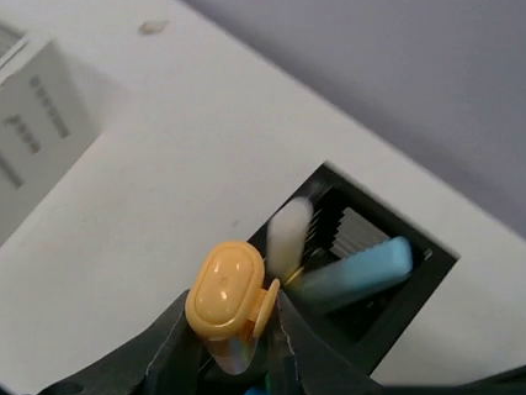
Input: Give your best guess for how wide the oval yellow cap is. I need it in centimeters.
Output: 1.6 cm.
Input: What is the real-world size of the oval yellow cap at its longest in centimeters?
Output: 2.6 cm.
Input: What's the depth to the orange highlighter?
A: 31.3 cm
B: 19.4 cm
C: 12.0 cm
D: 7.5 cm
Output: C
